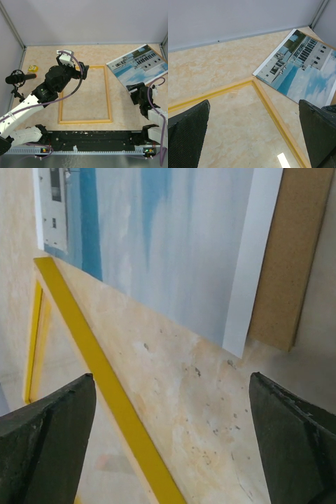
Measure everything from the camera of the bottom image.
<question>Would you say the brown backing board at pixel (290,259) is left or right of the gripper?</question>
<answer>right</answer>
<question>How far into the scene is the brown backing board at pixel (290,259), counting from the camera? No need to be exact.</question>
<answer>~13 cm</answer>
